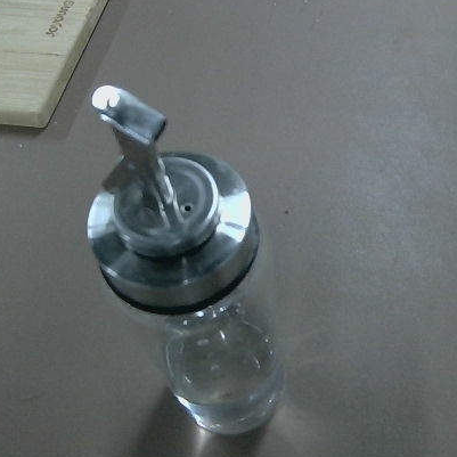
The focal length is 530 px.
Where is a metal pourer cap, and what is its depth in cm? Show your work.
Location: (172, 228)
Edges: (96, 197), (249, 203)
Span in pixels = sqrt((249 - 96)^2 + (203 - 197)^2) = 153 px
Actual span ≈ 4.7 cm
Depth = focal length * actual span / span in pixels = 530 * 4.7 / 153 = 16.3 cm
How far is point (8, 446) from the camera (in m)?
0.282
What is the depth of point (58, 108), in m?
0.417
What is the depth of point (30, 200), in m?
0.370
